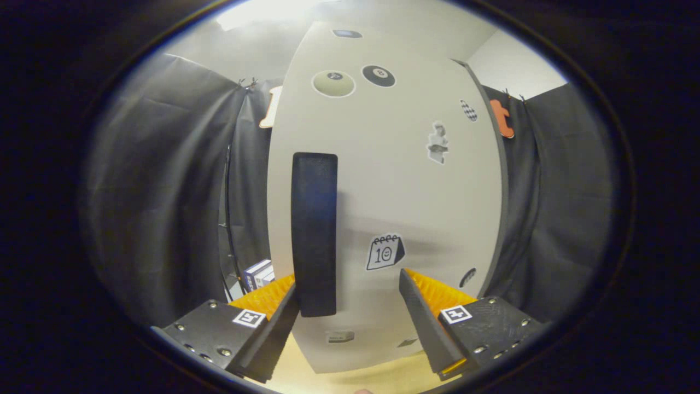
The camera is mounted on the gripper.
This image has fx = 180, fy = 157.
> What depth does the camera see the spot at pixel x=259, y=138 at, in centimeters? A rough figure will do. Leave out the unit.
73
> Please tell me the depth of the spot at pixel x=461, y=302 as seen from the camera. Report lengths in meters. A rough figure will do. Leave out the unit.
0.08
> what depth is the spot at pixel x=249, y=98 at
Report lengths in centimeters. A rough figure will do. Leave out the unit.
73
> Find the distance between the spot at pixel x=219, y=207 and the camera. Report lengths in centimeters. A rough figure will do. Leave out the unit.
72
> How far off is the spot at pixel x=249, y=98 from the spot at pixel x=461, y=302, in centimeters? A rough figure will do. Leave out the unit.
122
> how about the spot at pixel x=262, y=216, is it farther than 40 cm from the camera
Yep
